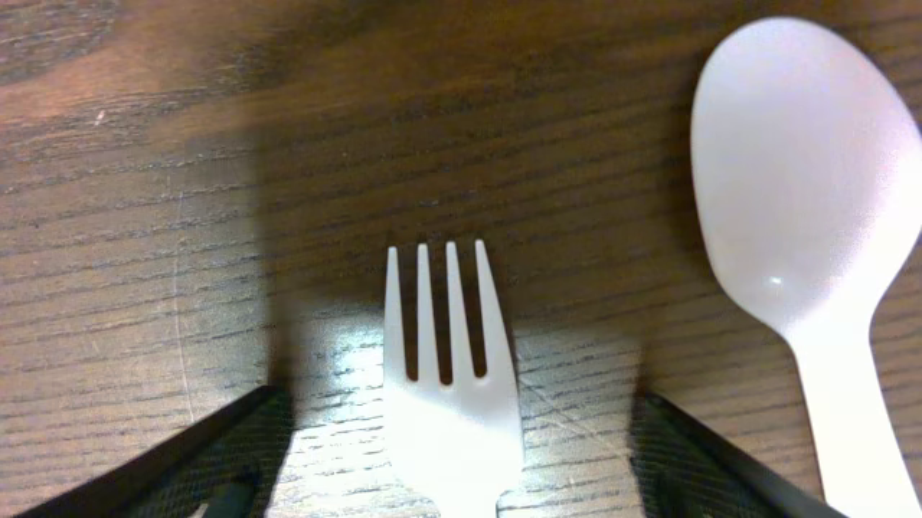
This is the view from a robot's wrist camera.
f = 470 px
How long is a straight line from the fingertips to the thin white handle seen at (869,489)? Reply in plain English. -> Straight-line range from the fingertips to the thin white handle seen at (869,489): 9.0 cm.
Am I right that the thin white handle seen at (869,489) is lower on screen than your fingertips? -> Yes.
